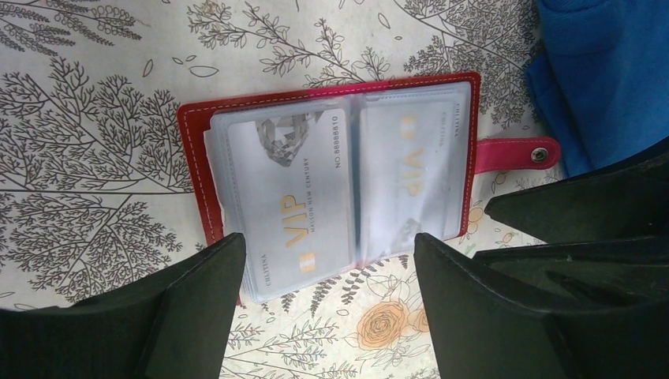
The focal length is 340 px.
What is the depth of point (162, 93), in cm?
13.9
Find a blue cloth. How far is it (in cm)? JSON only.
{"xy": [598, 78], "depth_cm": 18.7}
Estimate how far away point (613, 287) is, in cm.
13.5
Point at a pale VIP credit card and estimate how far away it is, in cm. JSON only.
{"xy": [289, 149], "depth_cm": 15.0}
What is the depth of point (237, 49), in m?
0.143
